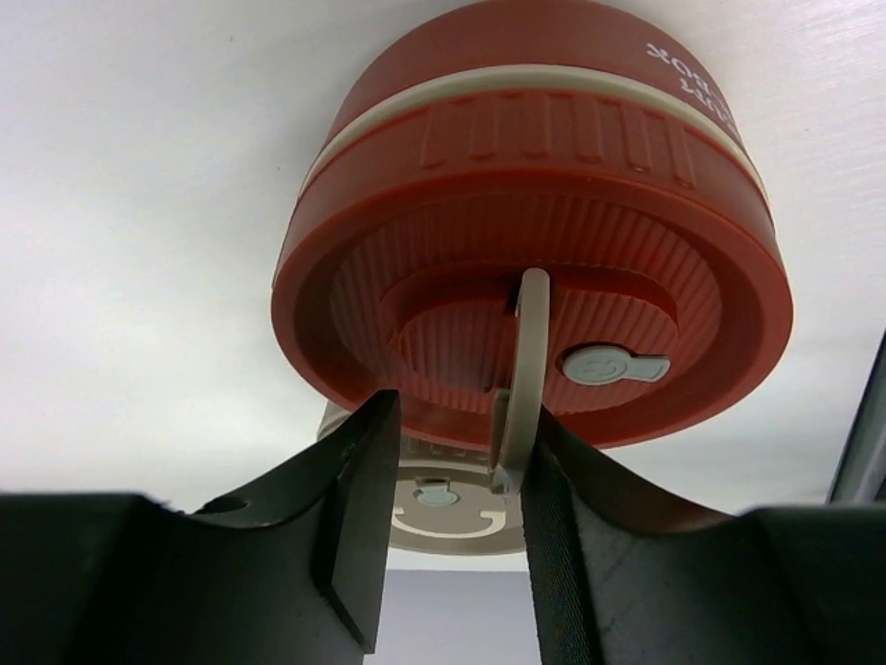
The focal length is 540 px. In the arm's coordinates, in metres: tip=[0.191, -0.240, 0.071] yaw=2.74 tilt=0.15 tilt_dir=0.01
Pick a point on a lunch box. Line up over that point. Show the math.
Lunch box: pixel (528, 180)
Going straight down, the gripper lands at: (453, 401)
Gap right in the picture ≈ 0.013 m
Gap up in the picture ≈ 0.077 m
Picture right, in the arm's axes = (cos(yaw), sin(yaw)) = (cos(2.74), sin(2.74)) = (-0.920, 0.391)
Picture up, in the arm's axes = (-sin(yaw), cos(yaw)) = (-0.391, -0.920)
Move = gap right × picture right + gap up × picture up = 0.013 × (-0.920, 0.391) + 0.077 × (-0.391, -0.920) = (-0.042, -0.066) m
Target = tip + move = (0.191, -0.240) + (-0.042, -0.066) = (0.149, -0.306) m
Distance to move = √((-0.042)² + (-0.066)²) = 0.078 m
Lined up already (within 0.02 m)? 0.078 ≥ 0.02, so no
